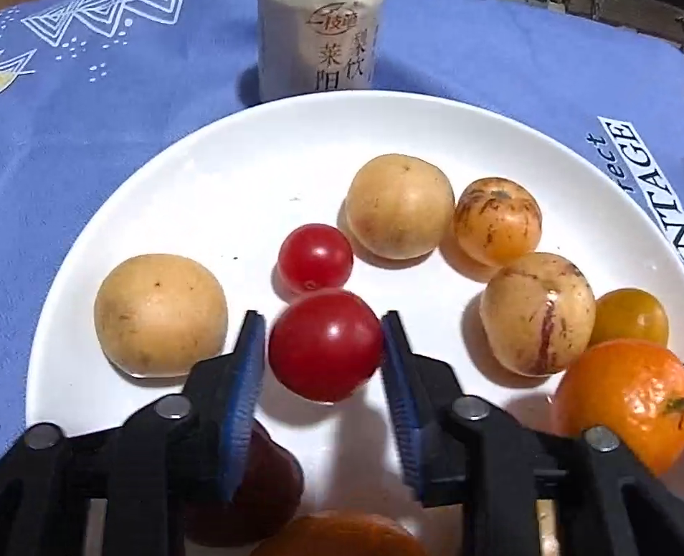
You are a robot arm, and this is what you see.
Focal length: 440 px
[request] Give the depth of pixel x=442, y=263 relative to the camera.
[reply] 0.18 m.
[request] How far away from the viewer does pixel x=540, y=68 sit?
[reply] 0.30 m.
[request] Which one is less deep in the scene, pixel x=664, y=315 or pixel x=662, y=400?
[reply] Pixel x=662, y=400.
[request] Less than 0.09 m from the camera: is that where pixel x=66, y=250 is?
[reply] Nope.
